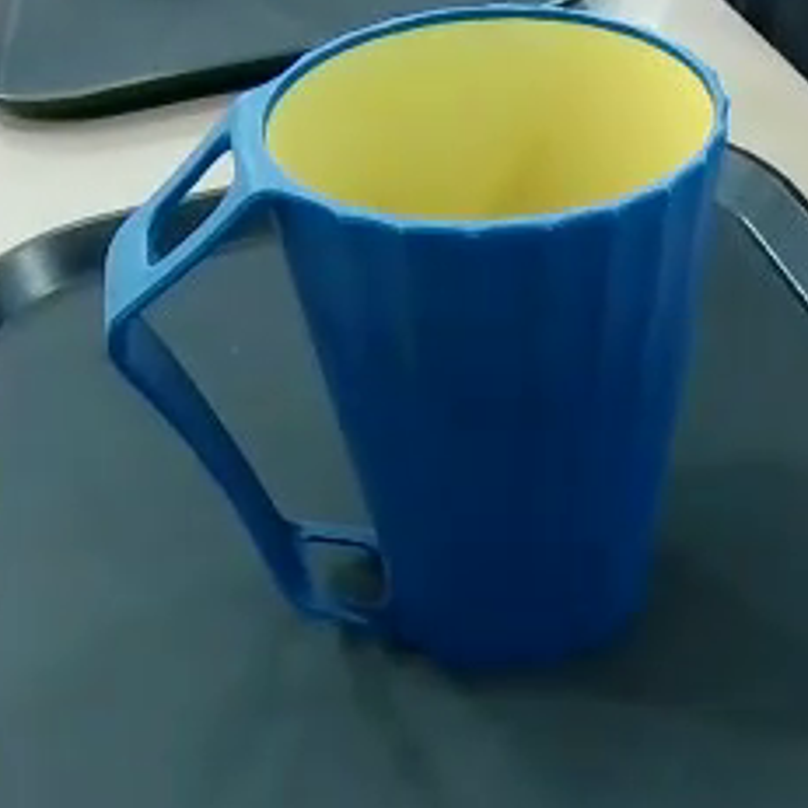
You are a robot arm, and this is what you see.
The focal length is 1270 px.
**Question:** I'm about to grab the blue mug at [480, 180]. How wide is it?
**Answer:** Around 4.0 in across.

**Question:** Estimate the camera's range to the blue mug at [480, 180].
**Answer:** The depth is 9.8 in.

